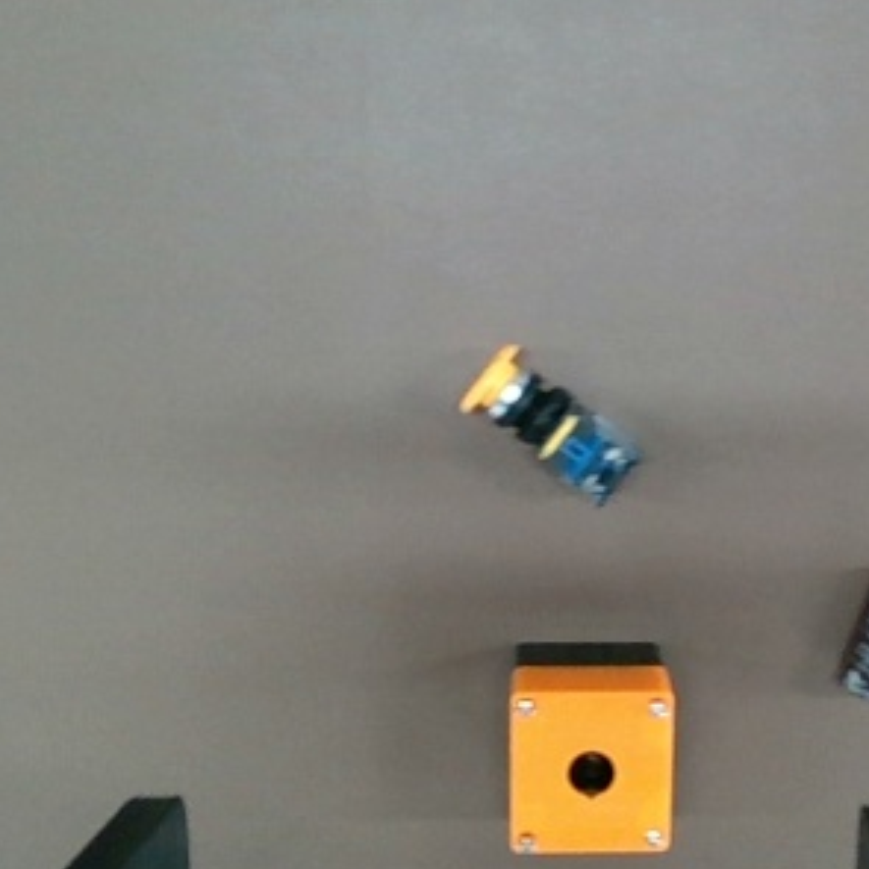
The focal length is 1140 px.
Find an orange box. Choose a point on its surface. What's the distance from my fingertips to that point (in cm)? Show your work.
Where the fingertips would meet: pixel (533, 834), depth ≈ 16.4 cm
Orange box: pixel (590, 708), depth ≈ 50.7 cm
Ahead = object depth - fingertip depth = 50.7 - 16.4 = 34.3 cm
Right of the fingertips ≈ 0.3 cm
Down from the fingertips ≈ 6.8 cm
Straight-line distance = √(ahead² + right² + down²) = √(34.3² + 0.3² + 6.8²) = 35.0 cm
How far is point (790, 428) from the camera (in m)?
0.55
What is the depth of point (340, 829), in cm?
57.4
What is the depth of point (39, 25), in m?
0.50
